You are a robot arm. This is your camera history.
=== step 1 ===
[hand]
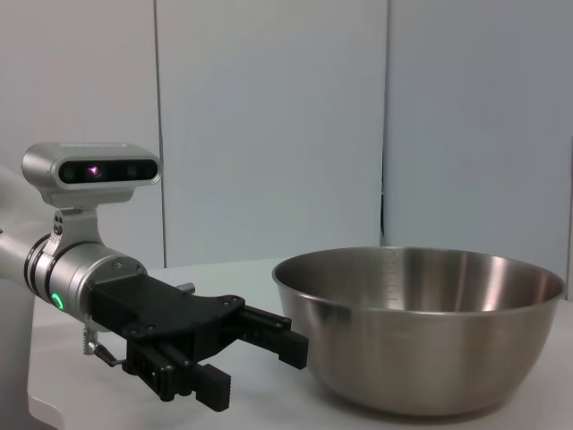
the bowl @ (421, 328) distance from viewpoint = 33.9 centimetres
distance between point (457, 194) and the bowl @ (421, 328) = 55.6 centimetres
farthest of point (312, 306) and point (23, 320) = Point (23, 320)
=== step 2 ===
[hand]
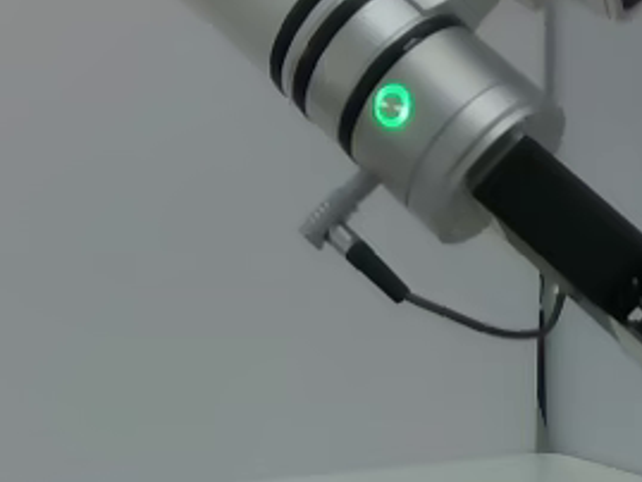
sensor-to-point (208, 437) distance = 94.0 centimetres
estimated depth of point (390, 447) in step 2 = 100.1 centimetres
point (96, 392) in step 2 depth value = 90.5 centimetres
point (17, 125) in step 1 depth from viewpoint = 76.9 centimetres
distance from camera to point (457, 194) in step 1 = 85.6 centimetres
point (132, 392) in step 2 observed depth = 91.5 centimetres
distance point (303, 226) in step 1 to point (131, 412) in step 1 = 61.6 centimetres
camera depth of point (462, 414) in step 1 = 39.2 centimetres
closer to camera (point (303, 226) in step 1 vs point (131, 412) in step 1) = Point (131, 412) in step 1
